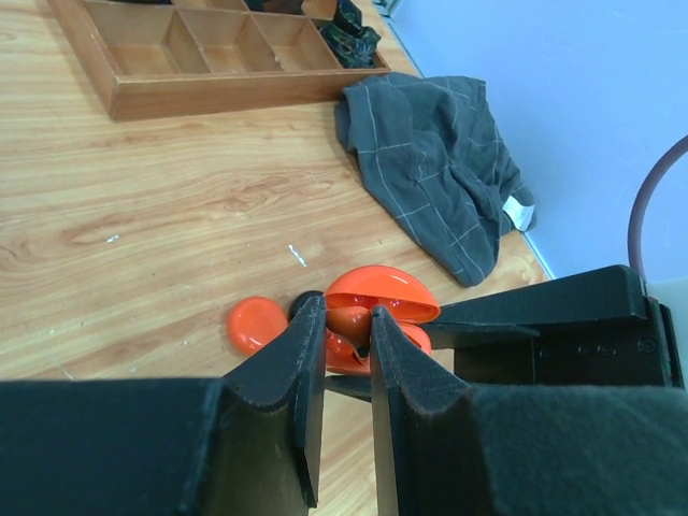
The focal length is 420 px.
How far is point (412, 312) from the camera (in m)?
0.17
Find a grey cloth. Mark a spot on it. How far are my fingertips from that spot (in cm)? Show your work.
Where the fingertips would meet: pixel (348, 314), depth ≈ 14.9 cm
Grey cloth: pixel (435, 163), depth ≈ 51.6 cm
Forward = object depth − fingertip depth = 51.6 − 14.9 = 36.7 cm
Right of the fingertips ≈ 10.6 cm
Down from the fingertips ≈ -13.9 cm
Straight-line distance = √(forward² + right² + down²) = √(36.7² + 10.6² + (-13.9)²) = 40.7 cm
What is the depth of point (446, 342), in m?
0.20
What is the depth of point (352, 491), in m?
0.33
